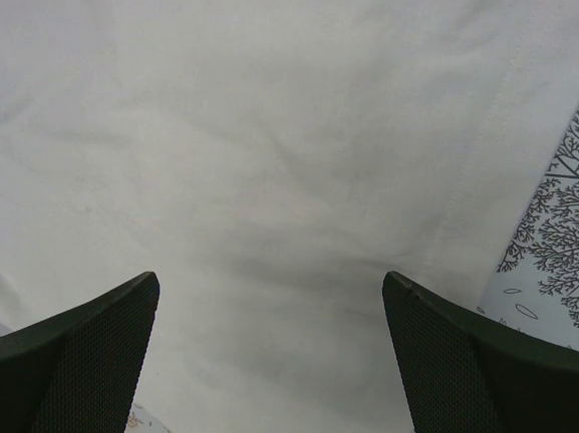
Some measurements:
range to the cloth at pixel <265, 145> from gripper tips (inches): 2.7
